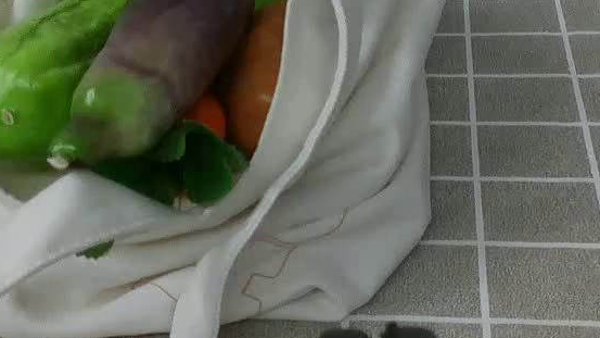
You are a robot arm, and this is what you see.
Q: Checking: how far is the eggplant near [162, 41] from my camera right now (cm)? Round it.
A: around 33 cm
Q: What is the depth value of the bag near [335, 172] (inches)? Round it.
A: around 14 in
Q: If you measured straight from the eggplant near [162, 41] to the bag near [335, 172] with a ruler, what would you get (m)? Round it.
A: around 0.08 m
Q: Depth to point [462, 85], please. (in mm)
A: around 464 mm
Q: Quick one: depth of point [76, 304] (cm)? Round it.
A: around 34 cm
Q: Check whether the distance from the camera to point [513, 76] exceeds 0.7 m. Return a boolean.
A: false
